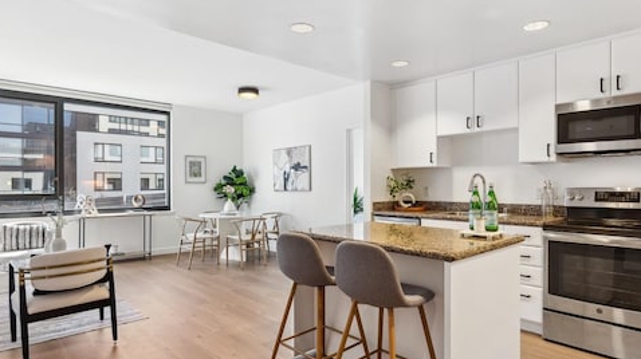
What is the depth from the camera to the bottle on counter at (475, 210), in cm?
234.4
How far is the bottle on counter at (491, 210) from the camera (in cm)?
231.8
